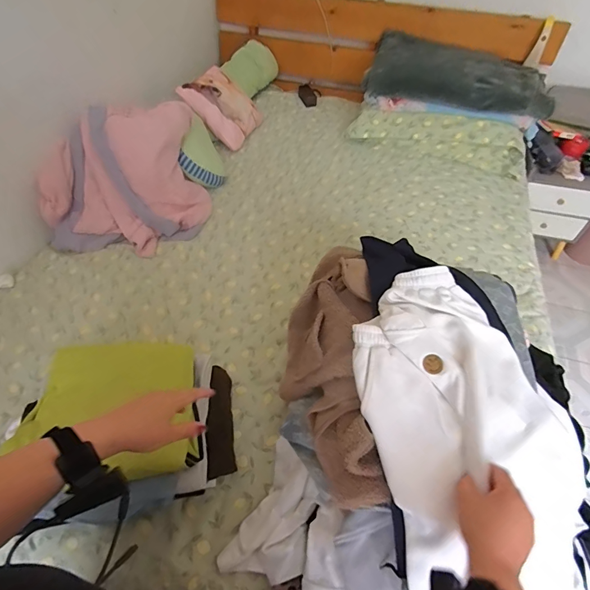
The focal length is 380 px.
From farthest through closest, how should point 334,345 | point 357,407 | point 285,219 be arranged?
1. point 285,219
2. point 334,345
3. point 357,407

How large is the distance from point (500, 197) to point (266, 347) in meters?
1.028

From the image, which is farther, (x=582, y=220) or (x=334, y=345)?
(x=582, y=220)

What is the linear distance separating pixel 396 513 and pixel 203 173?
3.742 feet

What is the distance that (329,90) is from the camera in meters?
1.817

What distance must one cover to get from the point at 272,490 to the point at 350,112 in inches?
61.71

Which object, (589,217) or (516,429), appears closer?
(516,429)

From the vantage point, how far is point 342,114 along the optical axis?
1.695m

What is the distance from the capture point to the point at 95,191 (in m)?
1.116

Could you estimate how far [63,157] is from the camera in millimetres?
1064

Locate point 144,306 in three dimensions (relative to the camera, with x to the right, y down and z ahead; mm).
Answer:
(-399, 30, 1004)

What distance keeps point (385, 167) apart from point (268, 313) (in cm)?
83.4

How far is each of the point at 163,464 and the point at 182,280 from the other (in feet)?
1.813

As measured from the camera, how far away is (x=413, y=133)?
4.950 ft

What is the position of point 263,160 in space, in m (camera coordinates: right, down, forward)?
(-0.123, -0.520, 1.473)

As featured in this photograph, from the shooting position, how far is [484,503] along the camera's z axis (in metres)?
0.426

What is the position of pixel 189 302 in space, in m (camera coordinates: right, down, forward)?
(-0.287, 0.019, 1.027)

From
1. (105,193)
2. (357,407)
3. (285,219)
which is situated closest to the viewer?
(357,407)

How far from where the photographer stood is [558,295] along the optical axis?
5.901 feet

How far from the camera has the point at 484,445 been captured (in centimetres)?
48.6

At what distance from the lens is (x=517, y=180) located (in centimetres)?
147.3

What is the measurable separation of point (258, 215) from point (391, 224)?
17.47 inches

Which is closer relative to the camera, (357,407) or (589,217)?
(357,407)
